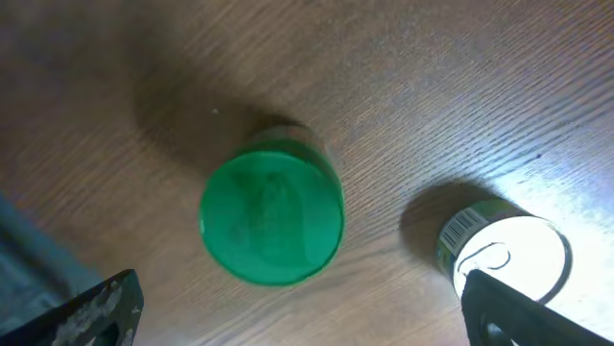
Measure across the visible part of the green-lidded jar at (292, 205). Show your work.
True size: about 6.2 cm
Endpoints: (200, 205), (343, 205)
Apparent size = 343 - 200 = 143 px
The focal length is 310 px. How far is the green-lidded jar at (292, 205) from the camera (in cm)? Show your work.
Depth = focal length * true size / apparent size = 310 * 6.2 / 143 = 13.4 cm
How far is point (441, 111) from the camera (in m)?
0.204
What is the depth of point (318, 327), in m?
0.256
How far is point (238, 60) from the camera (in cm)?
19.9
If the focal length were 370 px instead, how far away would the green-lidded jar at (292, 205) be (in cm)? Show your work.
Depth = focal length * true size / apparent size = 370 * 6.2 / 143 = 16.0 cm
